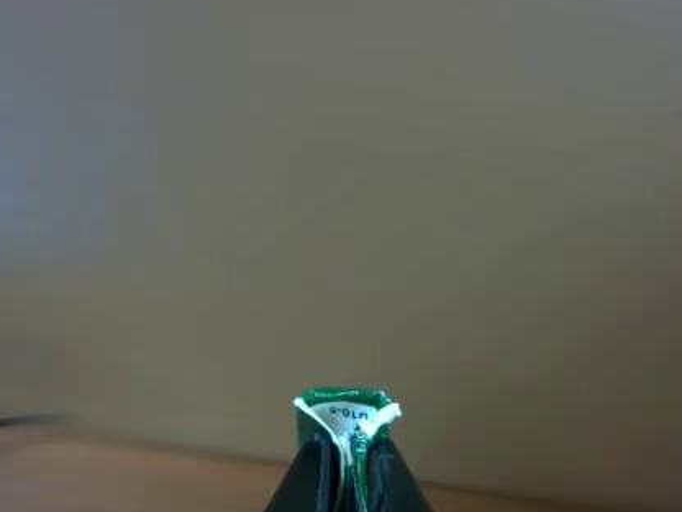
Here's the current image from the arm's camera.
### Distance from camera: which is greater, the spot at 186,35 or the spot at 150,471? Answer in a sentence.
The spot at 150,471 is the farther one.

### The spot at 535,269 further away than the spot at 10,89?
yes

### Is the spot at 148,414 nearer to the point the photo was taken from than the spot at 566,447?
yes

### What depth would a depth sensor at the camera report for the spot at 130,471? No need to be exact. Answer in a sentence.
The camera is 0.38 m from the spot at 130,471.

